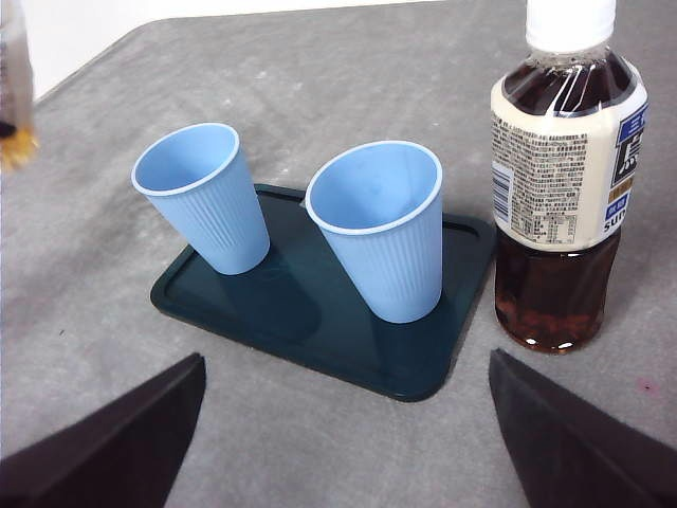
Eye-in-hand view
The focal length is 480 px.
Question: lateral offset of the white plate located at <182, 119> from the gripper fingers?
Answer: no white plate in this image

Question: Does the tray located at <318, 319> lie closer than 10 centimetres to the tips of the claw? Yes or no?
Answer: no

